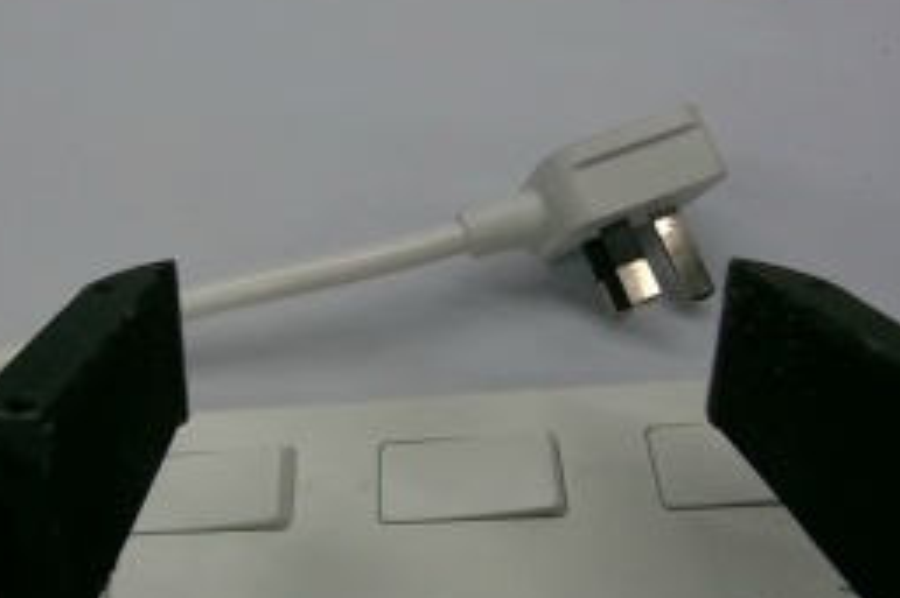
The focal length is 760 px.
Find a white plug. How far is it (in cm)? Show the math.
Position in the image: (611, 187)
Edges: (574, 143), (631, 308)
Span in pixels = √((631 − 574)² + (308 − 143)²) = 175 px
Physical span ≈ 3.6 cm
Depth = focal length × physical span ÷ span in pixels = 760 × 3.6 ÷ 175 = 15.6 cm
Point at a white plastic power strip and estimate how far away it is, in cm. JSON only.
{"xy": [597, 550], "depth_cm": 11.4}
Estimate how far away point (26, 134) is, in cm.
23.3
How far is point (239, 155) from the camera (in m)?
0.214
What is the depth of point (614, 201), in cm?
14.7
